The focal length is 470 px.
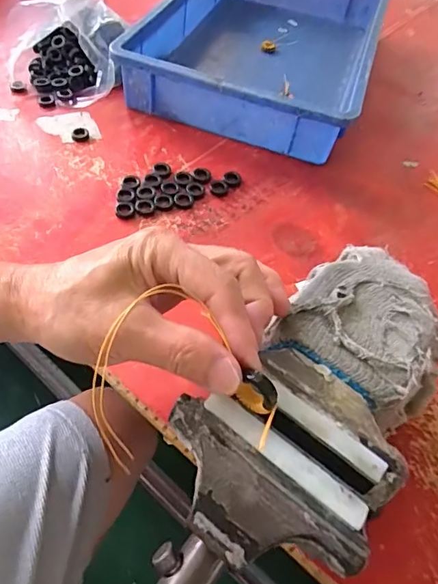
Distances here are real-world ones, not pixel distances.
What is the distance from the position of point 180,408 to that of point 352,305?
0.126 meters

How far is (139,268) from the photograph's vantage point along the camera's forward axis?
0.226 meters

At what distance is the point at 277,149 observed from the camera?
545 millimetres

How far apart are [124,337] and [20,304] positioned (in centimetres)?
5.9

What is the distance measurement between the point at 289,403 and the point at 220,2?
2.618 feet

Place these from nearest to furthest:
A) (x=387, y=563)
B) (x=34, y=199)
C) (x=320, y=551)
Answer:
(x=320, y=551) → (x=387, y=563) → (x=34, y=199)

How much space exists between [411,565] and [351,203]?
337 millimetres

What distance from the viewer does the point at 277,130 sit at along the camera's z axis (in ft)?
1.717

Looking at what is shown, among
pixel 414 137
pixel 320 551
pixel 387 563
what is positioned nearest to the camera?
pixel 320 551

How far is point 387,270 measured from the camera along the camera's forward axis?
1.082 feet

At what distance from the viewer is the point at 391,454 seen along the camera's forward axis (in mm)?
229

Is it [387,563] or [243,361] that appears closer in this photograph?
[243,361]

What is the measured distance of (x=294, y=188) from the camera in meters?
0.526

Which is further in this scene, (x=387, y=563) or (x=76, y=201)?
(x=76, y=201)

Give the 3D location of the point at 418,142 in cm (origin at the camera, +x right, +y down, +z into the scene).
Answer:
(25.6, -19.4, 60.9)

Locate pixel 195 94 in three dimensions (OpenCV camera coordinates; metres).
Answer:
(-0.027, -0.226, 0.520)

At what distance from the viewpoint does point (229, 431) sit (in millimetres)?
225

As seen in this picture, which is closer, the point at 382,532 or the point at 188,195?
the point at 382,532

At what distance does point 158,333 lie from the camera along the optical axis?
0.218 metres

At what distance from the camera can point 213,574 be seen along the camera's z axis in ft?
0.801

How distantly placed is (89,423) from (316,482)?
1.088ft

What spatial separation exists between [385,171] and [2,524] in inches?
21.16

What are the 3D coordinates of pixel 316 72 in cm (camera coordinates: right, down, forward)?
(14.3, -32.6, 67.9)
